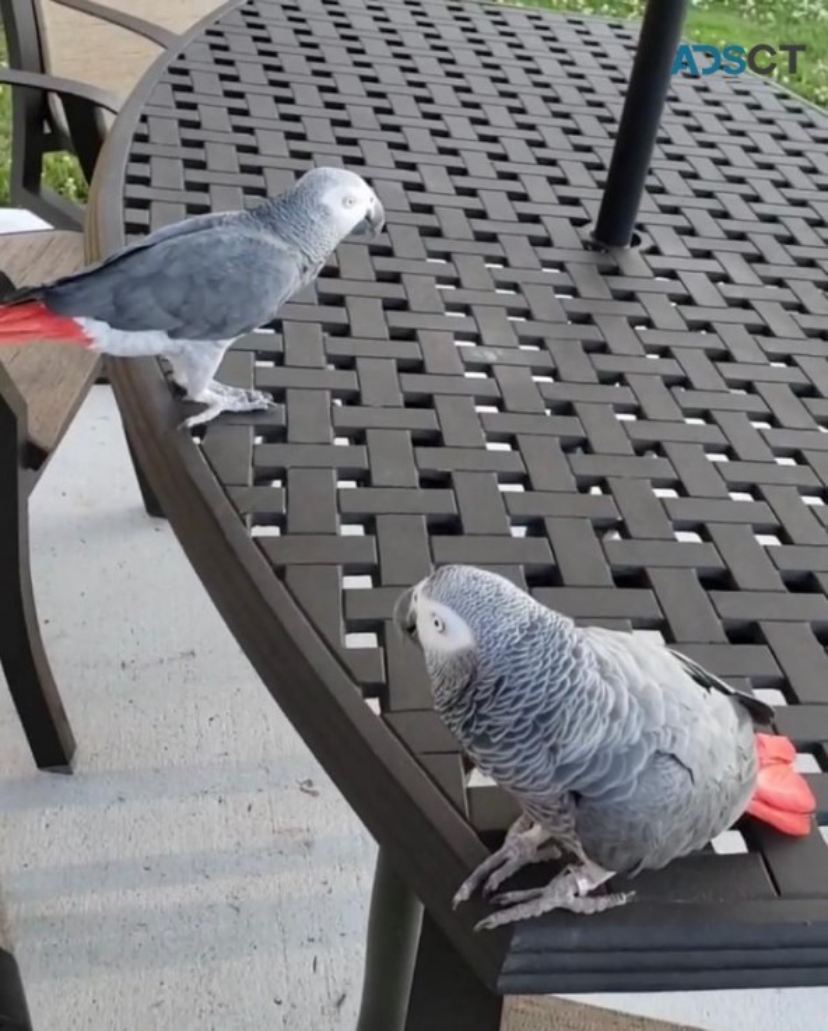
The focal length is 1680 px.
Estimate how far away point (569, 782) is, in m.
0.857
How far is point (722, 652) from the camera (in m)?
1.036
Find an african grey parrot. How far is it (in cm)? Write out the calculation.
Position in the image: (592, 742)
Edges: (395, 616), (802, 834)
Size in pixels = sqrt((802 - 395)^2 + (834 - 616)^2) = 462 px
Real size: about 24.0 cm
Distance = focal length * real size / size in pixels = 1680 * 24.0 / 462 = 87.3 cm
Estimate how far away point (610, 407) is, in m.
1.241
